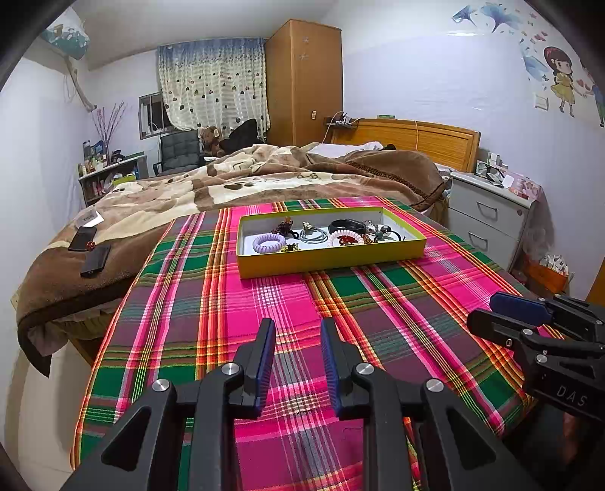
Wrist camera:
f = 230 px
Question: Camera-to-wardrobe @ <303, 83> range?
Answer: about 1682mm

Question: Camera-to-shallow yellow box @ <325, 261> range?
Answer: about 299mm

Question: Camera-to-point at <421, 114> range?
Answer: about 1217mm

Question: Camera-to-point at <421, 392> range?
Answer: about 64mm

